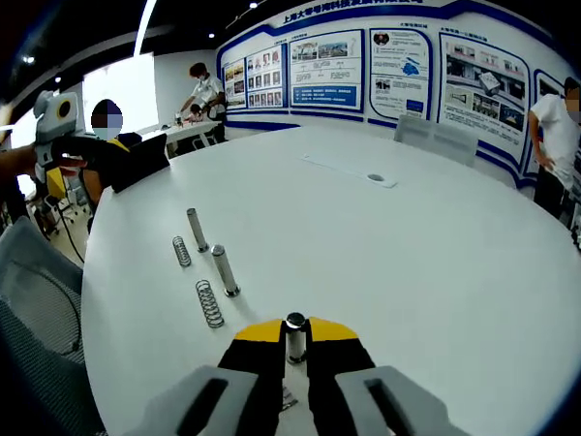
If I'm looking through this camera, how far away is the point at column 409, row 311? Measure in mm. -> Its depth is about 159 mm.
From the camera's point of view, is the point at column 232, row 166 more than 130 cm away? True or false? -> False
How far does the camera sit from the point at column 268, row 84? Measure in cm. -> 281.9 cm.
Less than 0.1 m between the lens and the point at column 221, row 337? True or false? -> False
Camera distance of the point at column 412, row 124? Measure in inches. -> 31.2 in from the camera.
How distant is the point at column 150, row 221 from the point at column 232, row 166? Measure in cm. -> Approximately 28.2 cm.
